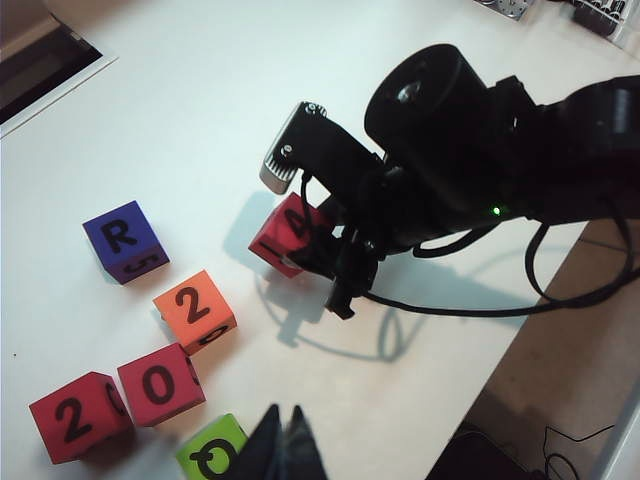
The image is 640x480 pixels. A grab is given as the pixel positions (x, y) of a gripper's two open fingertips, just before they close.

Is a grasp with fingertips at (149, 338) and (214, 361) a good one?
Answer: Yes

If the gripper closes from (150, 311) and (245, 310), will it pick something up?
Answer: Yes

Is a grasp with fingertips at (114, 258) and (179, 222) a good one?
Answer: No

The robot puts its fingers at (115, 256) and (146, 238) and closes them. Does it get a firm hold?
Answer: No

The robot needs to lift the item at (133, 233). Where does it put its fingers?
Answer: [[92, 263], [166, 228]]

